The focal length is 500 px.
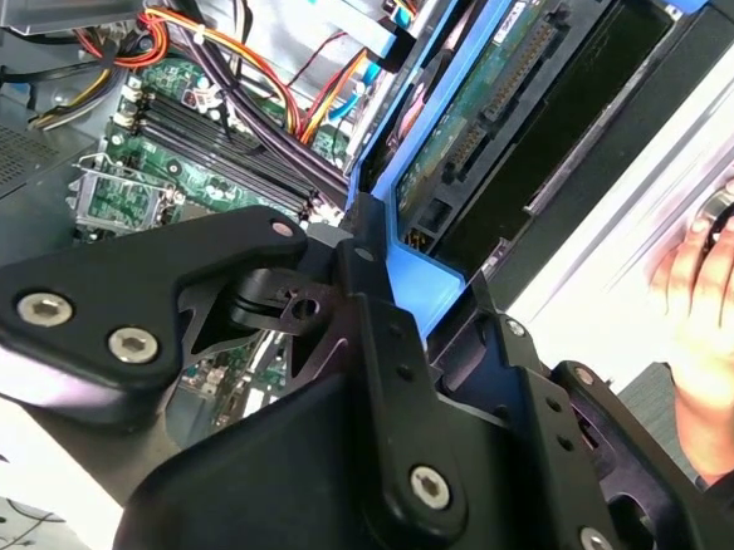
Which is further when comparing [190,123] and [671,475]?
[190,123]

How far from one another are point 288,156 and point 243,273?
215 mm

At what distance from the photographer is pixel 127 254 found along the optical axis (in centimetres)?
8.2

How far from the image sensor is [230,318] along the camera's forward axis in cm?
10.8

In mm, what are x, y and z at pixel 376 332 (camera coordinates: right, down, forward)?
(2, 10, 86)

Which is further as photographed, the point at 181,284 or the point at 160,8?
the point at 160,8

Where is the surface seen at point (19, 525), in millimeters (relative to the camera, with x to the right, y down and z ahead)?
(-1290, 931, 1816)

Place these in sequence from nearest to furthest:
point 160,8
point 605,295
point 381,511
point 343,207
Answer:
point 381,511 → point 160,8 → point 343,207 → point 605,295

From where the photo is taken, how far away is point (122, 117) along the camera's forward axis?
33.7 cm

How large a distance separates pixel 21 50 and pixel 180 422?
0.29 metres

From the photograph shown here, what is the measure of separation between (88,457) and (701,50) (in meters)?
0.23

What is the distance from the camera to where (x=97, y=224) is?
1.244 ft

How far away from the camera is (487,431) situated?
0.09m

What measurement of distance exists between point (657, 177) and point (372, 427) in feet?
1.33

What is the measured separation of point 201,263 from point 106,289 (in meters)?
0.02

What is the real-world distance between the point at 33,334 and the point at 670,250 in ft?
1.53

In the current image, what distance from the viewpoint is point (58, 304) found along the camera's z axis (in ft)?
0.22

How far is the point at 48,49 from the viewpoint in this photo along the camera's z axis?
34.1cm

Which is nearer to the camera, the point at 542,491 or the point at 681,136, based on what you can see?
the point at 542,491

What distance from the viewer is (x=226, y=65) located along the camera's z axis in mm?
281

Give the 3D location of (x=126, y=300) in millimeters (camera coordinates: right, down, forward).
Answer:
(-35, 4, 73)

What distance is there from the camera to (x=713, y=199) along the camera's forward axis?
1.290 feet

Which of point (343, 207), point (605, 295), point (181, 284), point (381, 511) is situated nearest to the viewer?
point (381, 511)
